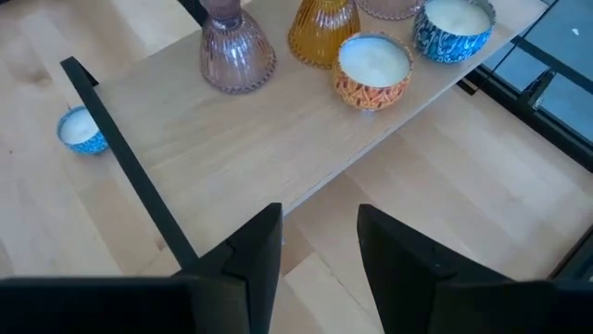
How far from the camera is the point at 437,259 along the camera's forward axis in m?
0.066

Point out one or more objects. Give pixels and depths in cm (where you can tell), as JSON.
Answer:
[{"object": "long black-framed stand", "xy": [277, 159], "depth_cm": 23.5}, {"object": "blue-patterned cream holder", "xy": [453, 26], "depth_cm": 24.5}, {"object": "orange-patterned cream holder", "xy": [372, 68], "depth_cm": 23.0}, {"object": "amber glass holder", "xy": [322, 33]}, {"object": "brownish-pink glass holder", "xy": [234, 51]}]

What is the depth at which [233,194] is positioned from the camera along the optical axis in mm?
225

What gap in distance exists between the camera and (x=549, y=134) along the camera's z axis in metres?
0.398

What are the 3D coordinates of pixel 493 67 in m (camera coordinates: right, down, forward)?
(0.279, -0.142, 0.423)

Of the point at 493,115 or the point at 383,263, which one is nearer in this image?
the point at 383,263

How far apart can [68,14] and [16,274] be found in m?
0.417

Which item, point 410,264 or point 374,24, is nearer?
point 410,264

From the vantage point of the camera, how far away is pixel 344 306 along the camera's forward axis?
0.329m

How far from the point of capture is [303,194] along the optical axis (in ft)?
0.733

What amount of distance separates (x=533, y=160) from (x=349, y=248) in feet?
0.896

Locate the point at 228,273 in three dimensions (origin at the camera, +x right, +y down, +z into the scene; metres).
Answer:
(-0.014, 0.021, 0.060)

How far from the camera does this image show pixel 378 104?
0.761 ft

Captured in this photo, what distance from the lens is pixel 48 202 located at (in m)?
0.375

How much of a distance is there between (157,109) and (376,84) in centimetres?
18.0

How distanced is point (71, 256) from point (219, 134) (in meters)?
0.262

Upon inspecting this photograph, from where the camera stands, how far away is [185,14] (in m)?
0.499

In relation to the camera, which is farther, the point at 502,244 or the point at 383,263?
the point at 502,244
